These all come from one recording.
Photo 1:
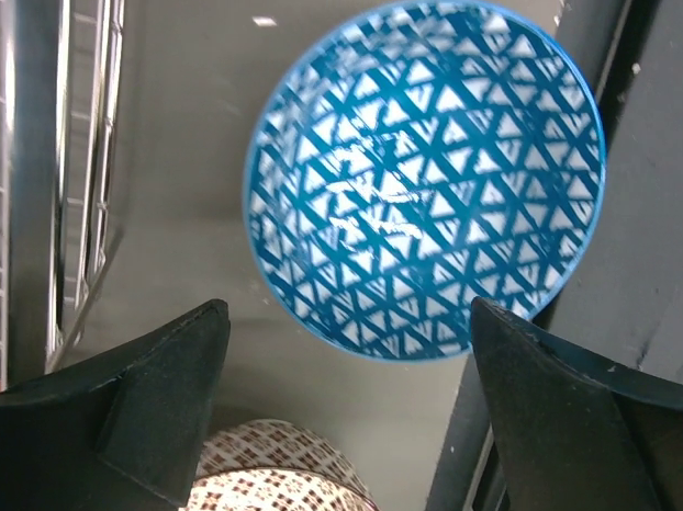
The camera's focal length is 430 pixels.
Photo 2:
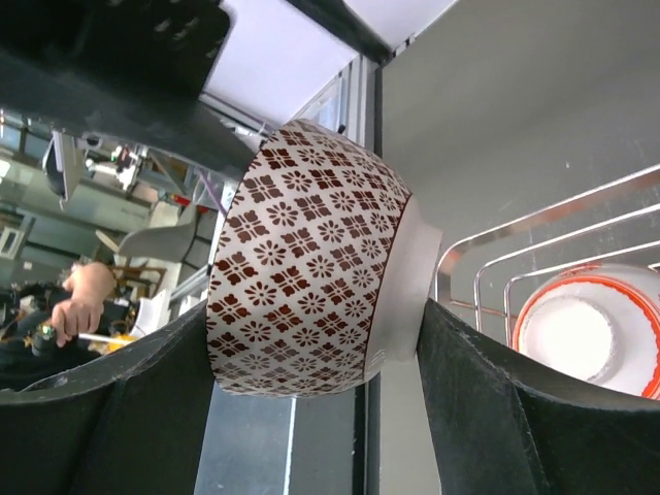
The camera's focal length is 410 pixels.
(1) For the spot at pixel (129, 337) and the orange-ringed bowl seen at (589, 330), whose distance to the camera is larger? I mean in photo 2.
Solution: the spot at pixel (129, 337)
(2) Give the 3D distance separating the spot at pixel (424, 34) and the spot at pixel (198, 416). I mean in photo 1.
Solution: approximately 5.2 inches
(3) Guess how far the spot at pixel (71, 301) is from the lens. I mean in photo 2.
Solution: approximately 43.5 inches
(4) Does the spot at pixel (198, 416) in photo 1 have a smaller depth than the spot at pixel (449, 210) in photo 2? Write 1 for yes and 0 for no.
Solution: 1
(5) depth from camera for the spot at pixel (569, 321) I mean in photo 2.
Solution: approximately 8.6 inches
